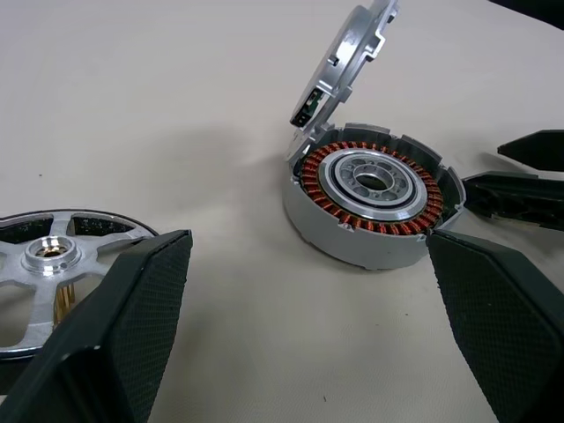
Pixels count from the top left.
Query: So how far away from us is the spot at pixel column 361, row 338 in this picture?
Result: Close to 14.2cm.
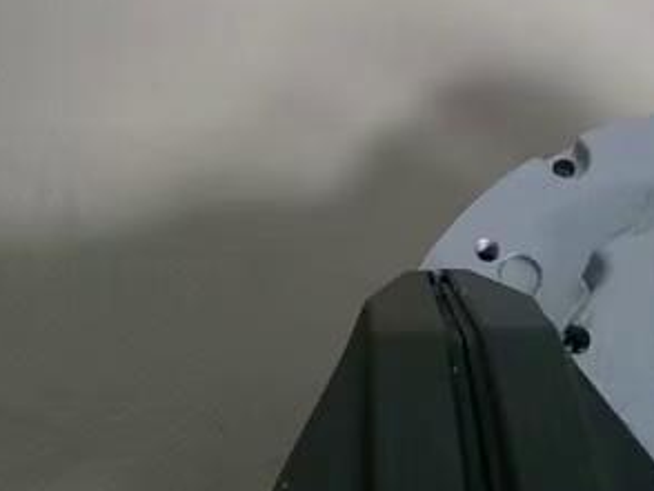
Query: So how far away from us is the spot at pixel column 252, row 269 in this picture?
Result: Close to 12.4cm.
